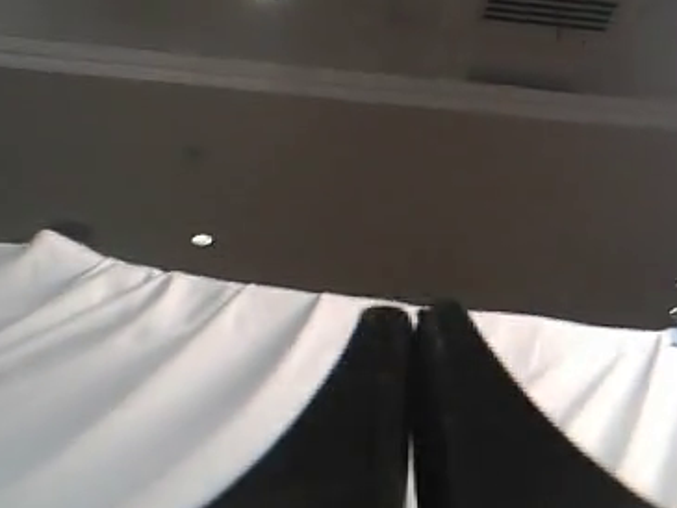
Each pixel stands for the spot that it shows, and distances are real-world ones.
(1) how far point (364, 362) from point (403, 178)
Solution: 1.687m
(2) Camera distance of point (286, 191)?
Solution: 1.826m
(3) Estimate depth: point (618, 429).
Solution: 0.840m
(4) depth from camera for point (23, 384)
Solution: 0.783m
